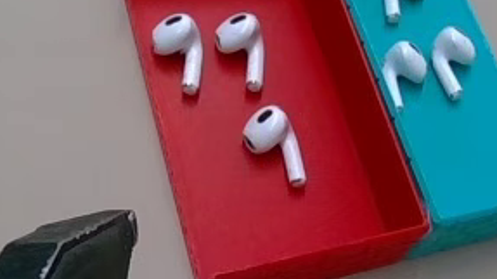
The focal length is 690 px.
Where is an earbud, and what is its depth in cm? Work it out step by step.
Location: (267, 127)
Opposite edges: (252, 116), (303, 168)
Span in pixels = √((303 - 252)² + (168 - 116)²) = 73 px
Real span ≈ 2.6 cm
Depth = focal length · real span / span in pixels = 690 · 2.6 / 73 = 24.6 cm
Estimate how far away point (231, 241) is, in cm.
23.2
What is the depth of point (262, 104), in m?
0.26
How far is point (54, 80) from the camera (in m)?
0.25
